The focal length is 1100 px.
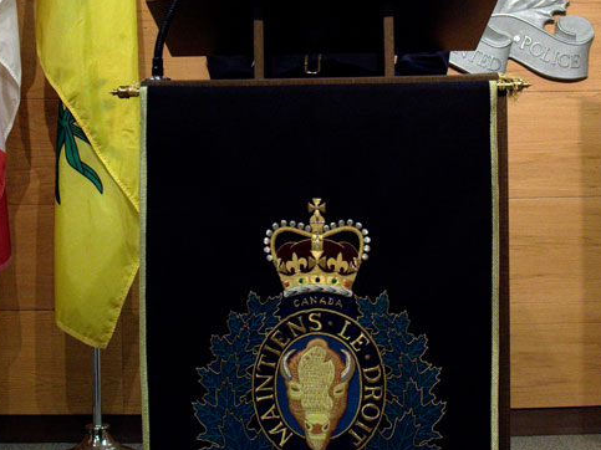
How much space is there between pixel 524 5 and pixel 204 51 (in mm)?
1422

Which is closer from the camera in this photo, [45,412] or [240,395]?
[240,395]

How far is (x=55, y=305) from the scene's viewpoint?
3189mm

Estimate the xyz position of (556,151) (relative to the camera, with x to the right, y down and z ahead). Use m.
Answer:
(0.79, -0.23, 3.34)

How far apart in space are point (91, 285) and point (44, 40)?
2.22 ft

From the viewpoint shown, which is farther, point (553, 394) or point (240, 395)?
point (553, 394)

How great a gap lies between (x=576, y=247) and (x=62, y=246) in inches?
59.7

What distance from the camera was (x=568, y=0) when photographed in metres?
3.29

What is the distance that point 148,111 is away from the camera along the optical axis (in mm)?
1768

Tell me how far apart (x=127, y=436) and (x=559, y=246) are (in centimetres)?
144

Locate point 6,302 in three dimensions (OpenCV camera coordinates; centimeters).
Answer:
(-89, 23, 349)

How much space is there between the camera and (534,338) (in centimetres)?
338

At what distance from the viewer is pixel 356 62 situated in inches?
95.9

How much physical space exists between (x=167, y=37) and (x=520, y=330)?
1772 mm

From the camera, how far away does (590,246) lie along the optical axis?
11.0 feet

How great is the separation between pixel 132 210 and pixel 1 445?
949 mm

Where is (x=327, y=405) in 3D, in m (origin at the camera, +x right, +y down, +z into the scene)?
(0.04, 0.27, 1.71)

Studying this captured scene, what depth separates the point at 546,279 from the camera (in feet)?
11.1

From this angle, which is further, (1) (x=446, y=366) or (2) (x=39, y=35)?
(2) (x=39, y=35)

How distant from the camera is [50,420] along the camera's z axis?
11.6 feet

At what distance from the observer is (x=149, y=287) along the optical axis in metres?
1.79
